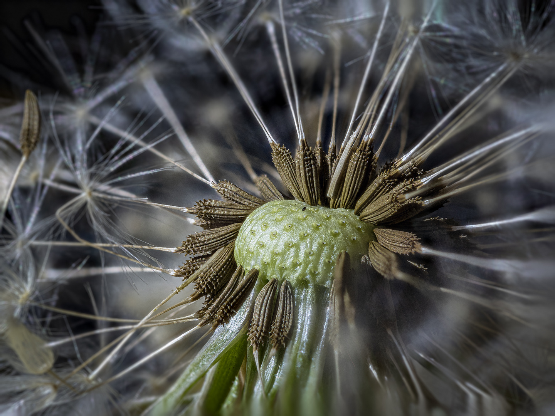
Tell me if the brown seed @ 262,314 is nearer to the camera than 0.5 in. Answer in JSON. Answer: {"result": false}
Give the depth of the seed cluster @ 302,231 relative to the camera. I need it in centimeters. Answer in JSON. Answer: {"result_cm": 3.0}
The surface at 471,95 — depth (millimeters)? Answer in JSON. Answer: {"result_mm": 34}
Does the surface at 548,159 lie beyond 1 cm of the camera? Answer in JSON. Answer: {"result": true}
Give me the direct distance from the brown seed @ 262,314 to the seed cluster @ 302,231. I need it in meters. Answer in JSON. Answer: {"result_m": 0.004}
